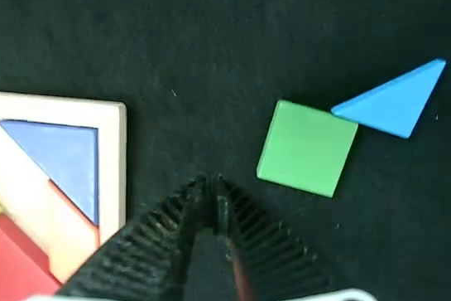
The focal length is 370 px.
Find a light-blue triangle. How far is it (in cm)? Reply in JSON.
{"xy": [392, 102], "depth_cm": 16.0}
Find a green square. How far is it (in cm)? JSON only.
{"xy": [307, 148], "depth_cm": 16.4}
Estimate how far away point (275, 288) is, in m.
0.085
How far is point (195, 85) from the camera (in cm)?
17.1
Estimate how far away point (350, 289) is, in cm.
8.3
